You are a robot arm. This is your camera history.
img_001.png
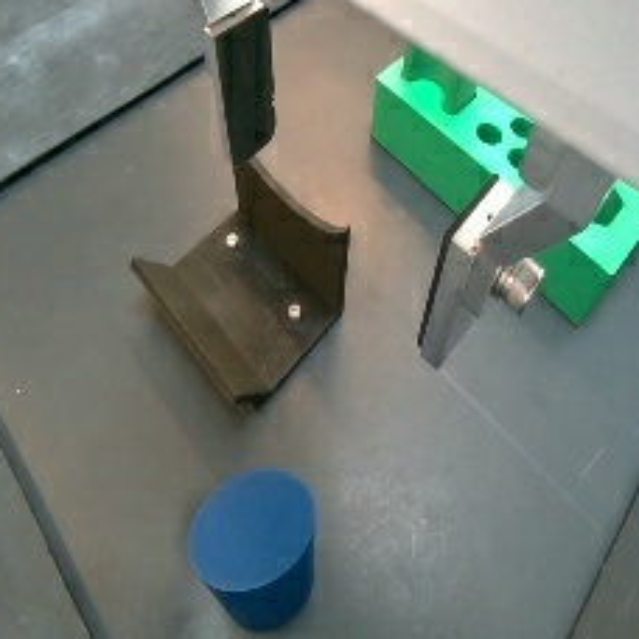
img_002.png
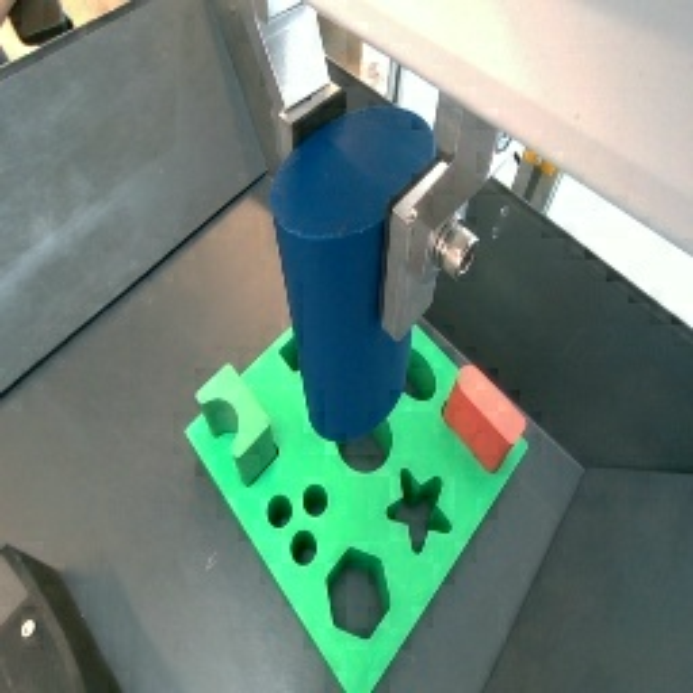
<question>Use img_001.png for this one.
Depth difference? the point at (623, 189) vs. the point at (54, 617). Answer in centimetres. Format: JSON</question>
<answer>{"estimate_cm": 10.5}</answer>
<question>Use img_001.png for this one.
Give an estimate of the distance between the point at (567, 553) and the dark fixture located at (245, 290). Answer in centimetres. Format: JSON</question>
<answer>{"estimate_cm": 25.8}</answer>
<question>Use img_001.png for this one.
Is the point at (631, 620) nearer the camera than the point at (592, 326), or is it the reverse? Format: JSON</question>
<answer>{"estimate": "point at (631, 620)"}</answer>
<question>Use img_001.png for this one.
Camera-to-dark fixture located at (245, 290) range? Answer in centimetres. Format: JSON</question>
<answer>{"estimate_cm": 34.5}</answer>
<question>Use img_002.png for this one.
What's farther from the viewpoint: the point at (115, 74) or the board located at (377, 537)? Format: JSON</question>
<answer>{"estimate": "point at (115, 74)"}</answer>
